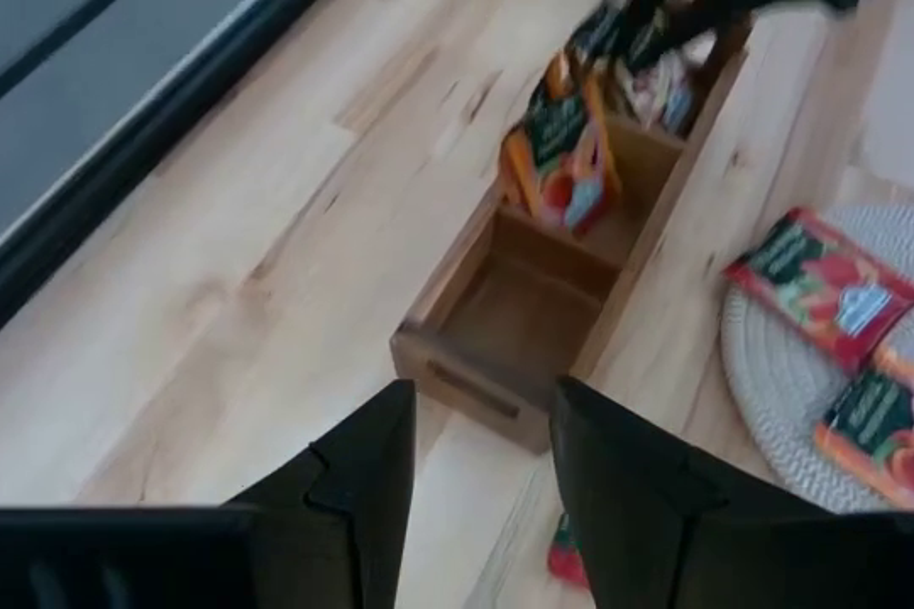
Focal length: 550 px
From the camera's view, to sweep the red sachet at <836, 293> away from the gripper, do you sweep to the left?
no
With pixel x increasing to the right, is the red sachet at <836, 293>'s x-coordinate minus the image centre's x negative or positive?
positive
